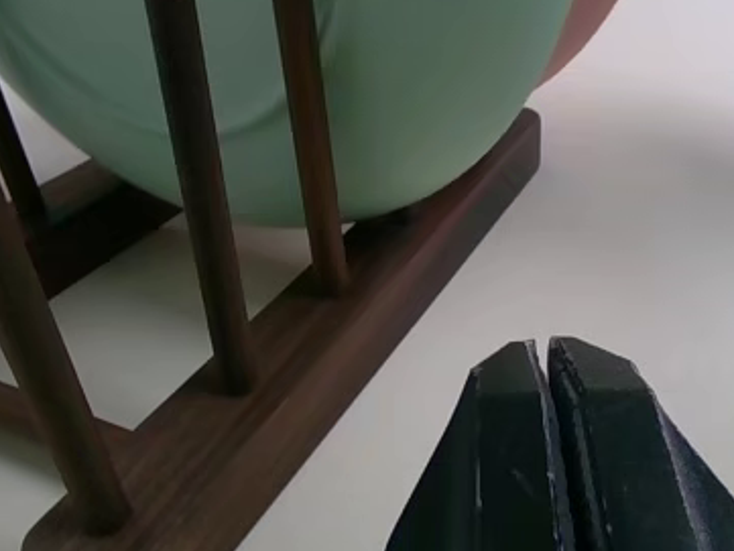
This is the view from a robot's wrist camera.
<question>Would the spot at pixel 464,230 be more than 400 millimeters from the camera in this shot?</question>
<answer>nope</answer>
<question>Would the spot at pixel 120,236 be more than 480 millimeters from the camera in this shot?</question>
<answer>nope</answer>
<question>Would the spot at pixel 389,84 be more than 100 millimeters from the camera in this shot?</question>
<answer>yep</answer>
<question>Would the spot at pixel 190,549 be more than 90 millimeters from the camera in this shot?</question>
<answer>yep</answer>
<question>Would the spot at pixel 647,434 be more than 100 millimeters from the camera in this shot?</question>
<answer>nope</answer>
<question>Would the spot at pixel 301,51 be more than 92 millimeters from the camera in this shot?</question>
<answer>yep</answer>
